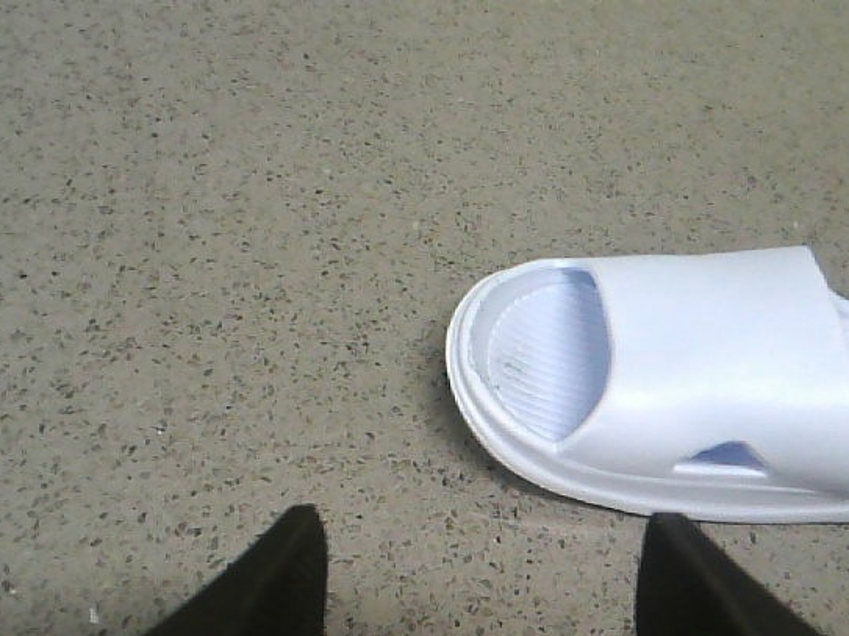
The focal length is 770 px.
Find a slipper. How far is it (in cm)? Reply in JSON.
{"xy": [699, 386], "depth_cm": 23.7}
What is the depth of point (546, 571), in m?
0.240
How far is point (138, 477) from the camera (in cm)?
22.7
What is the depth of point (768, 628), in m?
0.082
